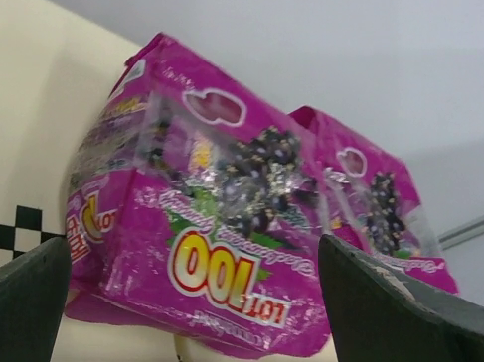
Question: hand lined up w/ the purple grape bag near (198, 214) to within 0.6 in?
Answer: no

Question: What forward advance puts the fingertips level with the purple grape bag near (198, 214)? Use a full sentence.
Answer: Ignoring sideways offset, the purple grape bag near (198, 214) is ahead of the fingertips along the tool axis by 35 mm.

